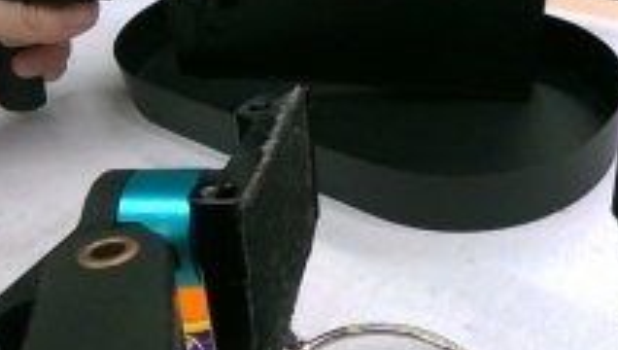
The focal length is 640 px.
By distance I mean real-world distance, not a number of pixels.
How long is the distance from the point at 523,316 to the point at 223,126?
6.58 inches

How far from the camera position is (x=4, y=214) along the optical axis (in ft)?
1.058

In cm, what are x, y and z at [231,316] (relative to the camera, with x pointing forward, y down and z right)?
(8.4, 1.8, -0.9)

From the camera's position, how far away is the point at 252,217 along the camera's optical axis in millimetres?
82

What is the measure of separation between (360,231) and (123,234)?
19.4 cm

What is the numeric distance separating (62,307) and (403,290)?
184 mm

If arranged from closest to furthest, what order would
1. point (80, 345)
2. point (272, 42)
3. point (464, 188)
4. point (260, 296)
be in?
point (80, 345) < point (260, 296) < point (464, 188) < point (272, 42)

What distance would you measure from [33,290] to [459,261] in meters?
0.187

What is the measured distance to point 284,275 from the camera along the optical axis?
9.7 cm

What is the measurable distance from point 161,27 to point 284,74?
0.114 metres

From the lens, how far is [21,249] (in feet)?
0.982

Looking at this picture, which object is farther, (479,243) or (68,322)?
(479,243)

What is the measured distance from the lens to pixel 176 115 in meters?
0.339

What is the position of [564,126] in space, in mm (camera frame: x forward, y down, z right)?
(295, -24, 125)

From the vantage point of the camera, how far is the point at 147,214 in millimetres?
87

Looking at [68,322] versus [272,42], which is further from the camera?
[272,42]

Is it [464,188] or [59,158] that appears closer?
[464,188]

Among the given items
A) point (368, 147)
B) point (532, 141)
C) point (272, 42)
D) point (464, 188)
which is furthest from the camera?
point (272, 42)

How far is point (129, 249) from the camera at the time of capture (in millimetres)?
77

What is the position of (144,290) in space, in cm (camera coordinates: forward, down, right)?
(6.9, 1.2, -1.7)

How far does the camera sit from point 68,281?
72mm

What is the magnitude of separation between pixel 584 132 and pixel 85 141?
260 millimetres

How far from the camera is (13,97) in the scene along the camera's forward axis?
0.351m
